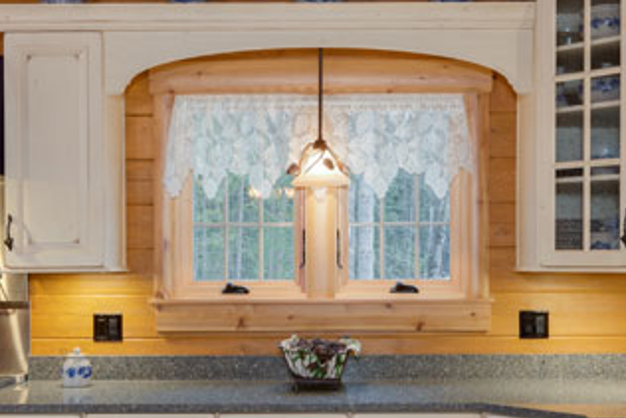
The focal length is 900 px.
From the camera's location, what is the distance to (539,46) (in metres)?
3.39

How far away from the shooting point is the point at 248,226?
3707 millimetres

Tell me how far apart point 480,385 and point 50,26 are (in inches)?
81.6

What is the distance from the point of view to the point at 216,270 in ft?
12.1

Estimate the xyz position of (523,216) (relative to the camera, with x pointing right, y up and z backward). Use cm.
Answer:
(79, -4, -345)

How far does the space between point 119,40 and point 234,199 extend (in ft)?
2.55

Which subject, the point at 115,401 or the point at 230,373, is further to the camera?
the point at 230,373

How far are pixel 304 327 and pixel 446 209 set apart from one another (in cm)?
76

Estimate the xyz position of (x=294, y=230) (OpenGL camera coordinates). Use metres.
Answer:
(-0.08, -0.09, -3.69)

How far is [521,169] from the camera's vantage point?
349 cm

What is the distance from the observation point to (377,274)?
3683 mm

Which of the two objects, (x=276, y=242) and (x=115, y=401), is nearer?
(x=115, y=401)

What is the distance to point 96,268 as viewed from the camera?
332 cm

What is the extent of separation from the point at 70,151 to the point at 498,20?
1.64 metres

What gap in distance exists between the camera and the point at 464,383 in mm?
3422

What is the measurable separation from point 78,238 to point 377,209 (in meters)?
1.20

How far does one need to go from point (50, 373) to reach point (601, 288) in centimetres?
224

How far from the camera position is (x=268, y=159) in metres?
3.64

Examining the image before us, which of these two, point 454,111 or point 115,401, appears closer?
point 115,401

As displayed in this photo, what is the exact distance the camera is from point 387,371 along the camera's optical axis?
11.7 ft

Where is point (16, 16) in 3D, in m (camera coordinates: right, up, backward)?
(-1.08, 0.69, -3.35)
